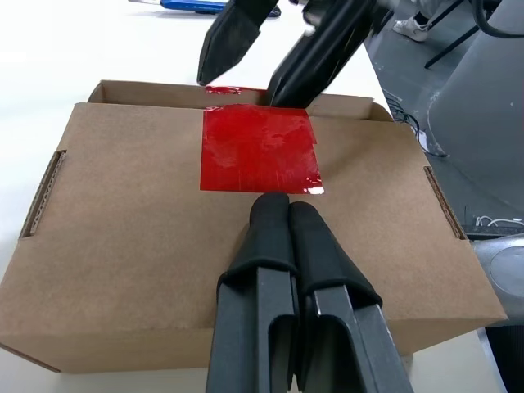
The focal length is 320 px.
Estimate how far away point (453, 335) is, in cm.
11.4
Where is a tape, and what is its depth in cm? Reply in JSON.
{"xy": [259, 149], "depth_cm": 13.2}
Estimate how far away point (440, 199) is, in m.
0.129
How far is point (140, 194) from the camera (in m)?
0.110
